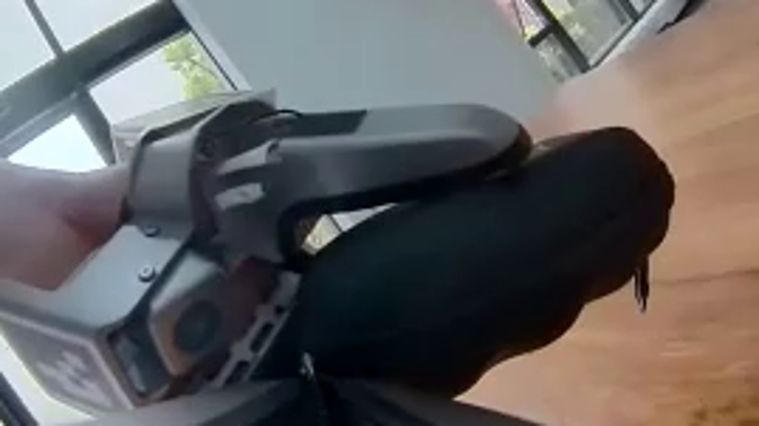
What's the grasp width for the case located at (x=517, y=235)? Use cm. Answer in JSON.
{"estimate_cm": 5}

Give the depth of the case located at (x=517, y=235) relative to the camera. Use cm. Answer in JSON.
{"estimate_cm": 10}

